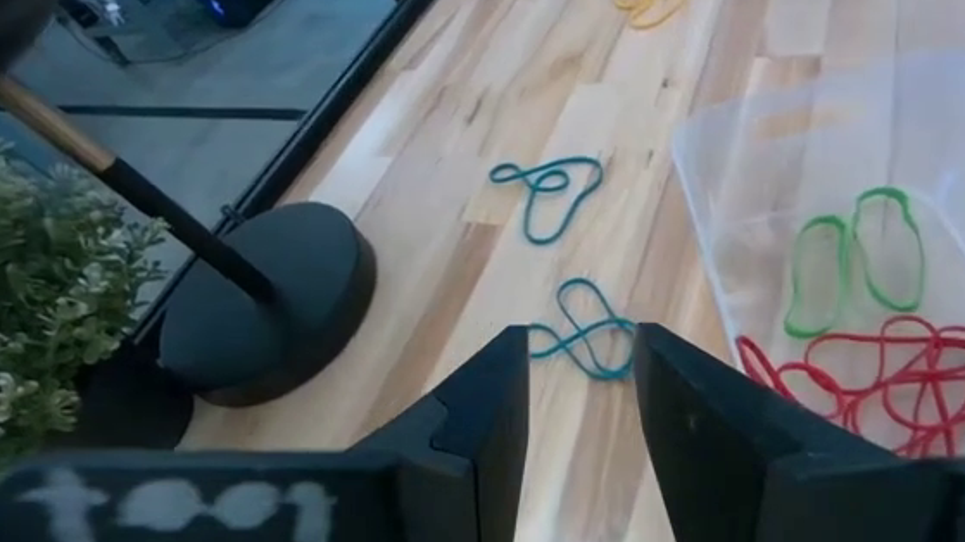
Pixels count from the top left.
**Please report the distance between the fingertips and the small potted plant. No need to be exact.**
~27cm

